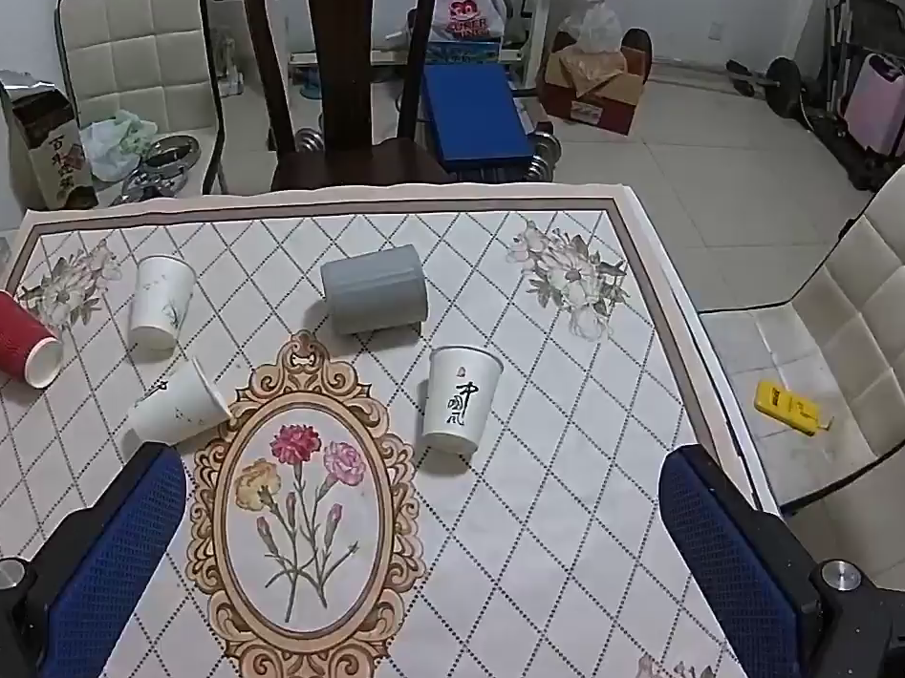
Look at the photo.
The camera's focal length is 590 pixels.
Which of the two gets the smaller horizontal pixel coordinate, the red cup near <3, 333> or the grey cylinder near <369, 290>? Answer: the red cup
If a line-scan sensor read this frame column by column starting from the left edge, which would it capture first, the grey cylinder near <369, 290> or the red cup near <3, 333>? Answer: the red cup
